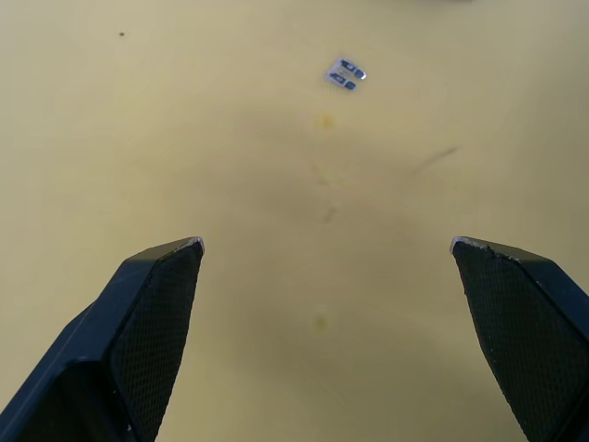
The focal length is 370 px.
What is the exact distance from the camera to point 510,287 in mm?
76

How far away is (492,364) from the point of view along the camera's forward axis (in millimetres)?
82

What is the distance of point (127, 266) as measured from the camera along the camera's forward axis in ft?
0.240

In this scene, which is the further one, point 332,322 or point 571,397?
point 332,322

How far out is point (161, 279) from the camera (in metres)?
0.073

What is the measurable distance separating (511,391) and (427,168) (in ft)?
0.350

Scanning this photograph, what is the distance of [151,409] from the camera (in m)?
0.068

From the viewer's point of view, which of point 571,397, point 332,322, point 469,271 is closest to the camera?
point 571,397

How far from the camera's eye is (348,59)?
0.194 meters

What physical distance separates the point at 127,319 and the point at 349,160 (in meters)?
0.128

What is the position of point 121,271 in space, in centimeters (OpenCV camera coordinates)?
(-3.5, 1.0, 7.2)

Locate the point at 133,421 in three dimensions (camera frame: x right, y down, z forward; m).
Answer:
(-0.028, 0.035, 0.062)

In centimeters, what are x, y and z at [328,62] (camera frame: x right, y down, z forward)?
(1.8, -8.4, 19.3)

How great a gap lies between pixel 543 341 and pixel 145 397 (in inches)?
2.90

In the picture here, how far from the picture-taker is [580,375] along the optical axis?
58 mm

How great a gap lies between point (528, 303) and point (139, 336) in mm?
74

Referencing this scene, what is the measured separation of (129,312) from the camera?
62 millimetres

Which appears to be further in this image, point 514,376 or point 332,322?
point 332,322

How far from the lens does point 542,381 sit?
66 millimetres

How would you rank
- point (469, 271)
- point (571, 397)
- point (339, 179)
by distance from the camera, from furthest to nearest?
point (339, 179) → point (469, 271) → point (571, 397)

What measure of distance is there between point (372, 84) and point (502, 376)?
0.494 ft
